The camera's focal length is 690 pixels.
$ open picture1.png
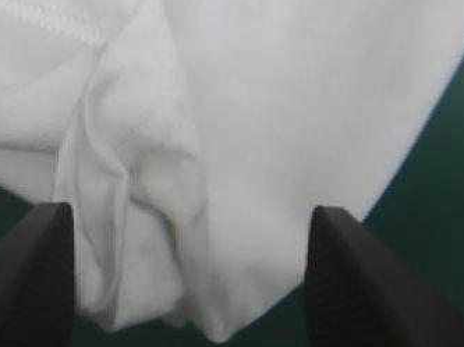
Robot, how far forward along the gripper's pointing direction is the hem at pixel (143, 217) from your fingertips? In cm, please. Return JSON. {"value_cm": 3.4}
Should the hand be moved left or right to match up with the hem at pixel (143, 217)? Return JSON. {"value": "left"}
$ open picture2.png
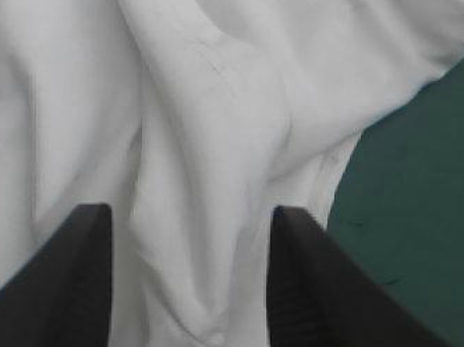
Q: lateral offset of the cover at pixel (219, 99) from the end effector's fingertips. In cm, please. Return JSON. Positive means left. {"left_cm": -1.1}
